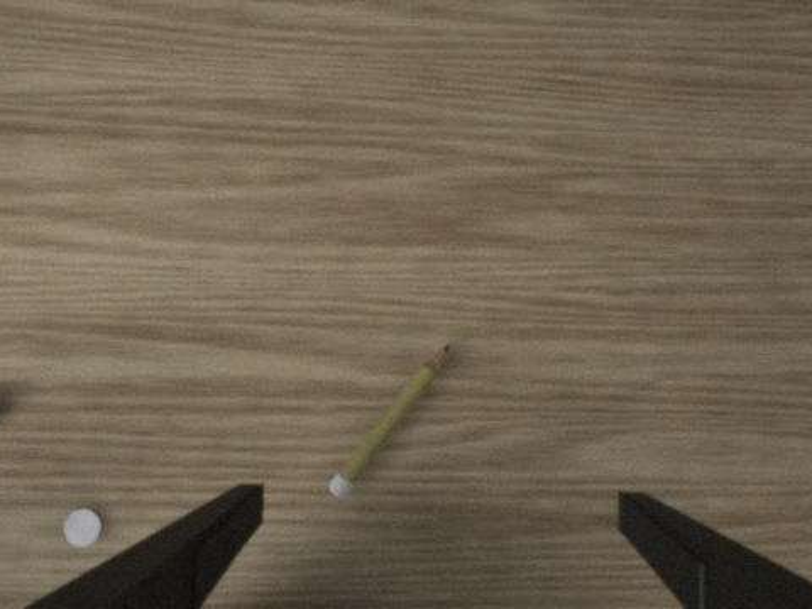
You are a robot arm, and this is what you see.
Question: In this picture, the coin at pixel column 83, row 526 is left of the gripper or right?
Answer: left

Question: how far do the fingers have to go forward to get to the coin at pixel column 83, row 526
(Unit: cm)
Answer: around 12.0 cm

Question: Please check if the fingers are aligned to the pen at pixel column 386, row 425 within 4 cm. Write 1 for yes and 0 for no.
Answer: 1

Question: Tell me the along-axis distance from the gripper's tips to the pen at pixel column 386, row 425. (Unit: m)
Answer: around 0.118 m

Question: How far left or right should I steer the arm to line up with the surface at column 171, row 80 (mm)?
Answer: left by 151 mm

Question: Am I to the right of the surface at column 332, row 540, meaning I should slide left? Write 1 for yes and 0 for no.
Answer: 1

